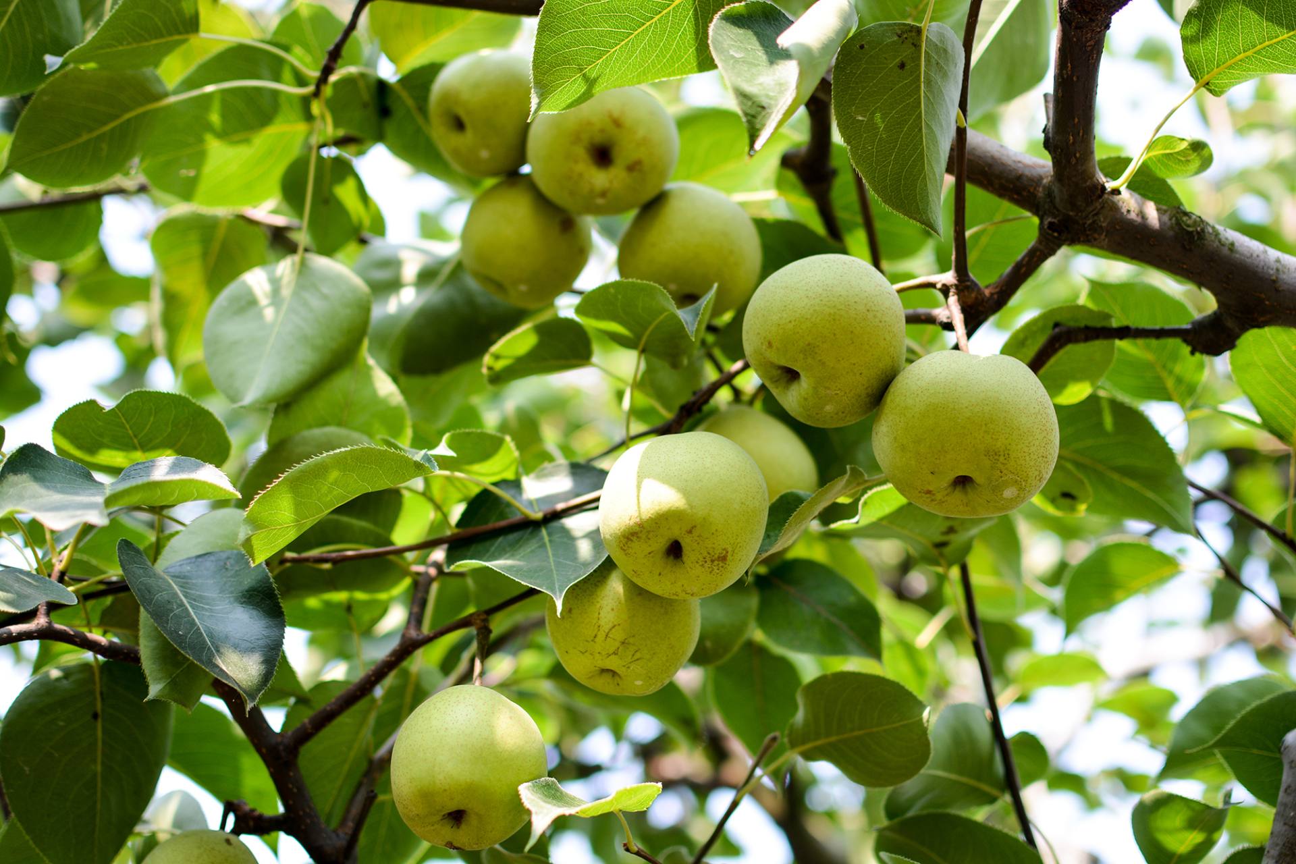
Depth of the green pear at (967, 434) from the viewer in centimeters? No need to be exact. 60
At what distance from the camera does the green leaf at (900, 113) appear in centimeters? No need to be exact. 60
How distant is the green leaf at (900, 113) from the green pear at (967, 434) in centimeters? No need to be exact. 13
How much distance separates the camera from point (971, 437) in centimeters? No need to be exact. 60
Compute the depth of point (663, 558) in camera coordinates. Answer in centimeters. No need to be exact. 63
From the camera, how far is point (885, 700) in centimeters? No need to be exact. 75
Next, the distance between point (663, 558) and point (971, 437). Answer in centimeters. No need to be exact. 14
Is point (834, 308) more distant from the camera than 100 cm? no
